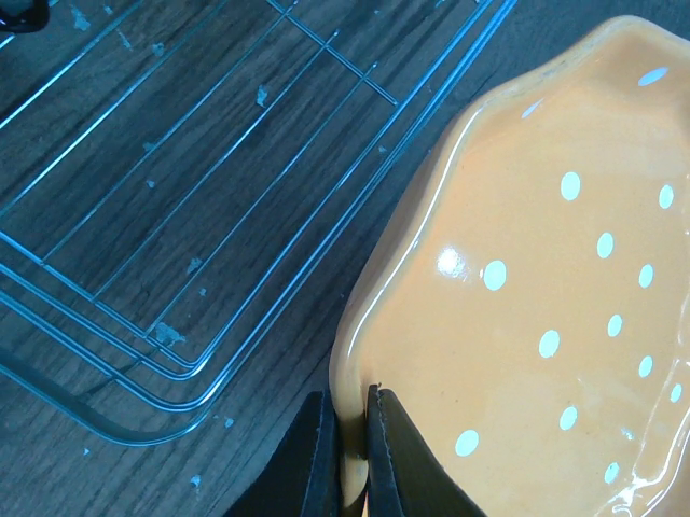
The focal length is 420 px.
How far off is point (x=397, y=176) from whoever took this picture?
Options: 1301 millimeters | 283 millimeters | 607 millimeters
283 millimeters
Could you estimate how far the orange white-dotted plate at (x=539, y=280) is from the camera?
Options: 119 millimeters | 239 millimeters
119 millimeters
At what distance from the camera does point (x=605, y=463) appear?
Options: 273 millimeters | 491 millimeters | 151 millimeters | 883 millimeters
151 millimeters
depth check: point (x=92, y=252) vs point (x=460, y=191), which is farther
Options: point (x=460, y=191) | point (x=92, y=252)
point (x=92, y=252)
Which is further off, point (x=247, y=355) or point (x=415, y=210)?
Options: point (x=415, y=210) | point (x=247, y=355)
point (x=247, y=355)
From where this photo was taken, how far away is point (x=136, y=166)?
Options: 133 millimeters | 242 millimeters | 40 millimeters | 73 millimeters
242 millimeters
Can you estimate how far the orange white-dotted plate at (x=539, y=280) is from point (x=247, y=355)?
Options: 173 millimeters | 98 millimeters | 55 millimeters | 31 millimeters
173 millimeters
